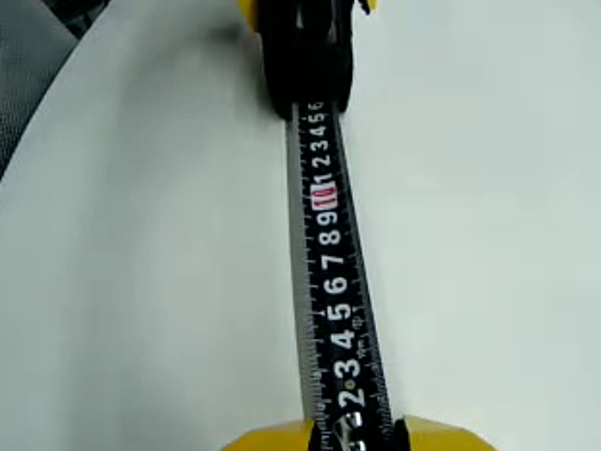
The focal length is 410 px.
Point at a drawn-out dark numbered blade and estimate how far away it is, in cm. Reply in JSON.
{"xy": [341, 359], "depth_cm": 13.0}
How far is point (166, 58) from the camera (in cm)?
25.1
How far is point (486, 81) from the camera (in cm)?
22.5
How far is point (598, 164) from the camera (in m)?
0.187
